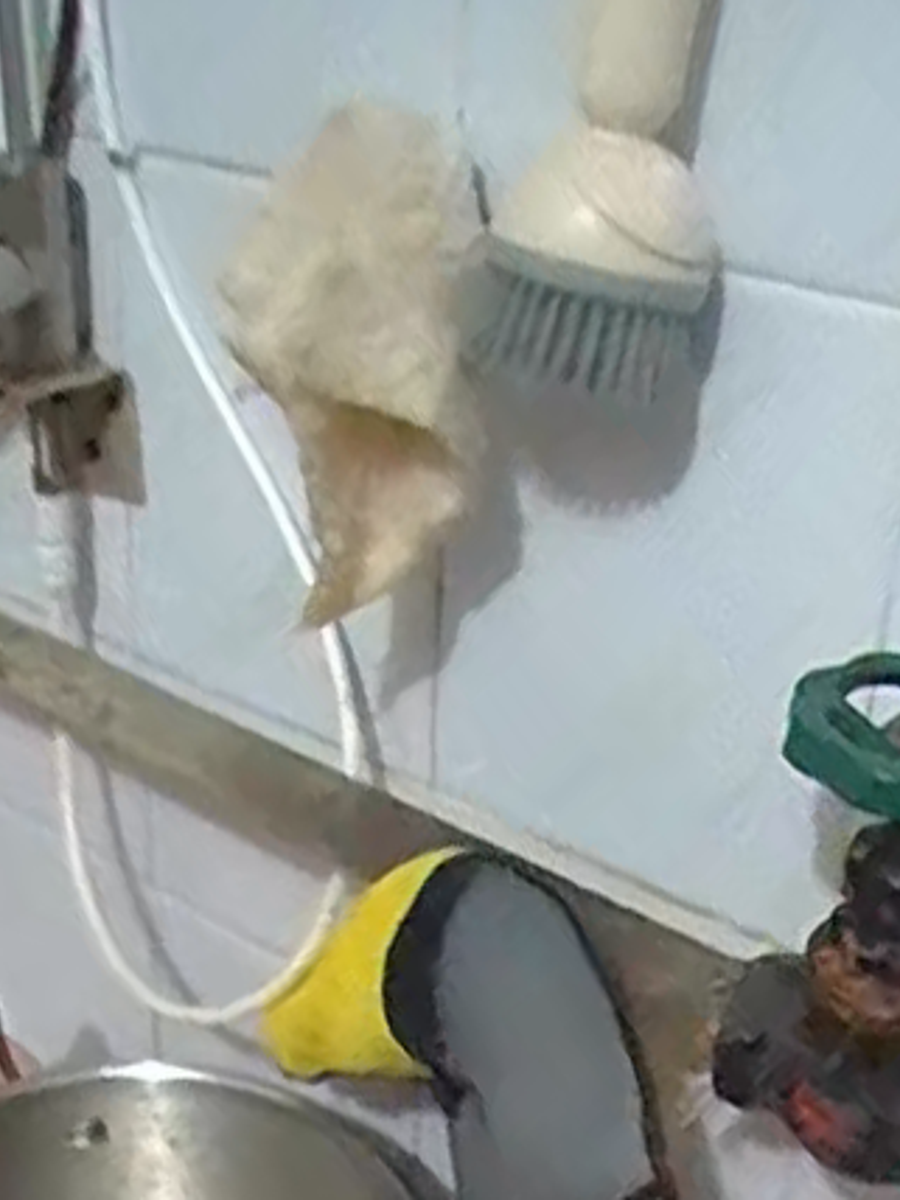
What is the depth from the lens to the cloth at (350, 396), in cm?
42.8
